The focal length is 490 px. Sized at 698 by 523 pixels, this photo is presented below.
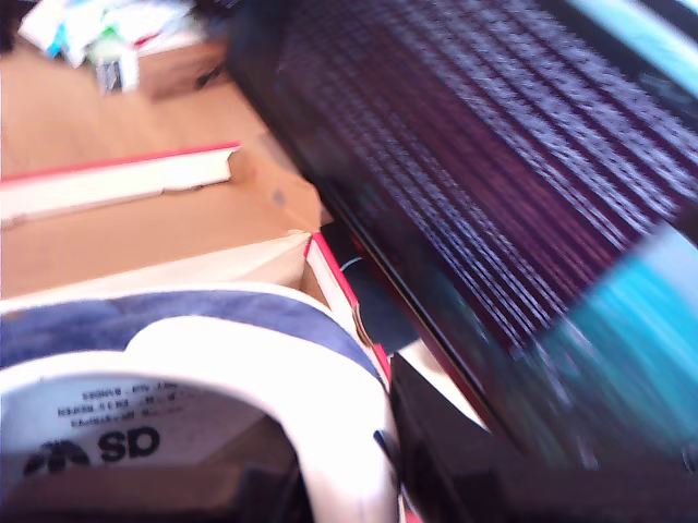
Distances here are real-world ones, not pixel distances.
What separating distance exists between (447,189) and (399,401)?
0.931 ft

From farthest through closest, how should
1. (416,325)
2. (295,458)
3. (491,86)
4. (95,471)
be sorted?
1. (416,325)
2. (491,86)
3. (295,458)
4. (95,471)

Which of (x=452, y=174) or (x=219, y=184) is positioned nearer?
(x=452, y=174)

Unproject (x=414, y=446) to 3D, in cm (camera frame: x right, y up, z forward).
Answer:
(1.2, -3.6, 9.7)

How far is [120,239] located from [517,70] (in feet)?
1.167

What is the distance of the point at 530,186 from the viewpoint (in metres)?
0.321

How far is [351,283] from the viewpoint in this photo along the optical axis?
1.875 ft

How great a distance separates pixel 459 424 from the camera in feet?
0.302

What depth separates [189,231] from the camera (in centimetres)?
46.1

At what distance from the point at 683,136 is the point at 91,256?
1.380 feet

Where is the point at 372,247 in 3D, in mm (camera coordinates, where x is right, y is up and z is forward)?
(16, 13, 458)

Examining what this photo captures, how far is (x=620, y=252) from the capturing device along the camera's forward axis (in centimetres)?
28.6

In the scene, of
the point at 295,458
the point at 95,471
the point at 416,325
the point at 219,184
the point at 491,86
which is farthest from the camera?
the point at 219,184

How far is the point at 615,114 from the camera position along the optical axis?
27.3cm

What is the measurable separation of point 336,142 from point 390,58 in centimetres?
10.1

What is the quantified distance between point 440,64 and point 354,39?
0.093 meters

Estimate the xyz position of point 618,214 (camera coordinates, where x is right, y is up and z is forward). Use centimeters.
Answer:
(14.9, 2.7, 28.2)

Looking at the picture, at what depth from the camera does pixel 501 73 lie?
0.319m

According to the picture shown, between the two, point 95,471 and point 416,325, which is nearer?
point 95,471

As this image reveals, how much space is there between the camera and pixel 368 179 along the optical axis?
44.0 centimetres

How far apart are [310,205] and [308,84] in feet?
0.378

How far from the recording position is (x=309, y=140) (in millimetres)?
494

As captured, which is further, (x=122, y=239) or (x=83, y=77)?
(x=83, y=77)
